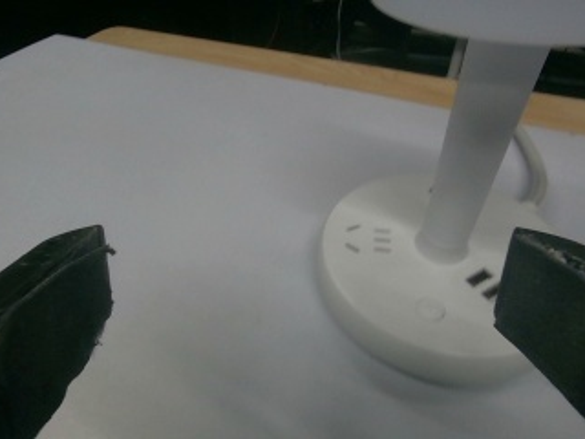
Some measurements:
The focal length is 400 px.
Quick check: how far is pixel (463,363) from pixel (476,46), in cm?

11.8

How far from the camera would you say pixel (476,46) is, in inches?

5.3

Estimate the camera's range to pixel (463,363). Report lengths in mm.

164

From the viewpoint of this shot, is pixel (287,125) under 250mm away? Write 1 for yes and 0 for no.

0

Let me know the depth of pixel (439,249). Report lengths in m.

0.191

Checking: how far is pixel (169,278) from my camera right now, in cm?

22.4

